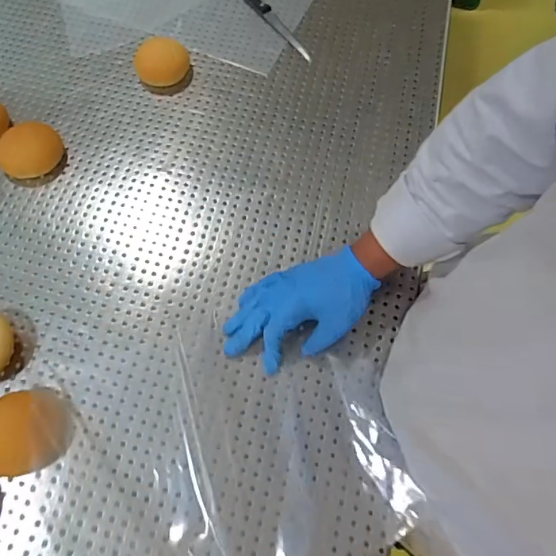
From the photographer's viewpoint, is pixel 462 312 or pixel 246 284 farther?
pixel 246 284

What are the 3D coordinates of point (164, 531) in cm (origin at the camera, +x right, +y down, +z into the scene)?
(-11.4, 24.4, 48.0)

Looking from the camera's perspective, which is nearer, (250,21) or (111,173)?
(111,173)

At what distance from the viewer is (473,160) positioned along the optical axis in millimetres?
418

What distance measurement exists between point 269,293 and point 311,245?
3.97 inches

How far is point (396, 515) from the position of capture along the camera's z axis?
499mm

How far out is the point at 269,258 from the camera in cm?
56.9

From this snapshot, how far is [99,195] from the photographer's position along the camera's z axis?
22.85 inches

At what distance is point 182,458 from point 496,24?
2047mm

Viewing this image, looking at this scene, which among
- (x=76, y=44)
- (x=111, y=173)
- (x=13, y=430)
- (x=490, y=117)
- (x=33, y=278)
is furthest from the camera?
(x=76, y=44)

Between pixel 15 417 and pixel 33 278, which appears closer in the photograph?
pixel 15 417

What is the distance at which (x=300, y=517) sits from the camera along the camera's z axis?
0.492 meters

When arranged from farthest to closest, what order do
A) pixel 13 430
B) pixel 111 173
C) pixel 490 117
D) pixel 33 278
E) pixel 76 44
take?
pixel 76 44 > pixel 111 173 > pixel 33 278 > pixel 13 430 > pixel 490 117

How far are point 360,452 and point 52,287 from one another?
0.388m

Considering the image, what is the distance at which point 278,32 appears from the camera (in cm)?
68.6

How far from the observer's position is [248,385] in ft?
1.721

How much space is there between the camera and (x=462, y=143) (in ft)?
1.389

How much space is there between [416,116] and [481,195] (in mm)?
258

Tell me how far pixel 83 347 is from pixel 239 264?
204 mm

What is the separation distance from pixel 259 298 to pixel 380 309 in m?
0.142

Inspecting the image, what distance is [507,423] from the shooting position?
1.018 ft

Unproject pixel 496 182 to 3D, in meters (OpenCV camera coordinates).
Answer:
(0.184, -0.085, 0.416)

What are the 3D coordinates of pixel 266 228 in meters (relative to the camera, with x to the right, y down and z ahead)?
(-0.017, -0.065, 0.579)
